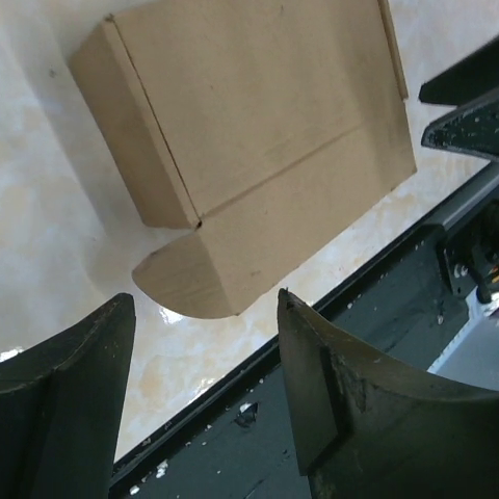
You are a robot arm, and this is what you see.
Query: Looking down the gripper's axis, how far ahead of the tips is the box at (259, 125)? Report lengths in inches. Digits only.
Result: 3.6
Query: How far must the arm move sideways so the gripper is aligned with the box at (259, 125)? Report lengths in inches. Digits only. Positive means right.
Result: 1.0
